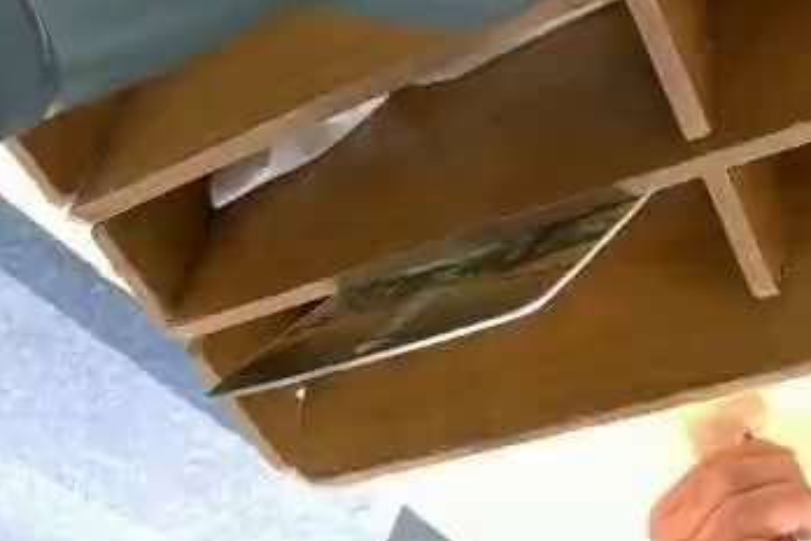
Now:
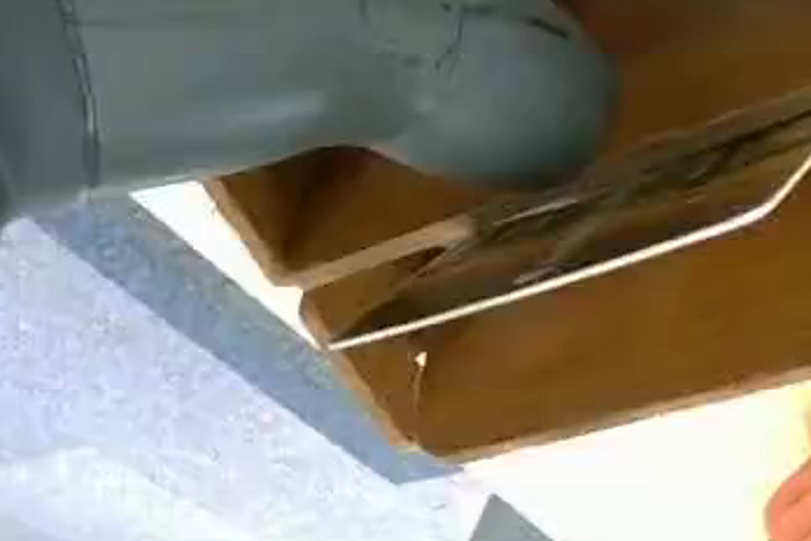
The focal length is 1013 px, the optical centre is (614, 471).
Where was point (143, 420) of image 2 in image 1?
[50, 421]
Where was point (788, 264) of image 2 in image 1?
[606, 321]
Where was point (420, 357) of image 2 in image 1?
[300, 393]
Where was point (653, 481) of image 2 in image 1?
[550, 488]
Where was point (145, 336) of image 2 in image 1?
[52, 336]
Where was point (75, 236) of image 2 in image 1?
out of view
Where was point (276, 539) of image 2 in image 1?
out of view
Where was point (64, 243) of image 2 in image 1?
out of view
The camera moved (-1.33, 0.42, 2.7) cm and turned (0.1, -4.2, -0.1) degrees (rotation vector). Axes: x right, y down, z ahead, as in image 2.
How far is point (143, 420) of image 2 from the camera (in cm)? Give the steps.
Match in image 1: (50, 421)
Lens distortion: small
With the camera's turn undone = (50, 421) rotated by (-0.1, 4.2, 0.1) degrees = (144, 424)
Disparity in y = 424 - 420 = 4 px, too small to triangulate
Estimated depth ≈ 204.8 cm
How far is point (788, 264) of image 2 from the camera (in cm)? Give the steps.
Match in image 1: (606, 321)
Lens distortion: small
With the camera's turn undone = (606, 321) rotated by (-0.1, 4.2, 0.1) degrees = (681, 323)
Disparity in x = 681 - 788 = -107 px
Pixels from centre = 681 - 614 = 67 px
Depth = (focal length * move right - pixels from centre * move ahead) / disparity = (1013 * (-1.33) - 67 * 2.7) / (-107) = (-1347.29 - 180.9) / (-107) = -1528.19 / (-107) = 14.3 cm
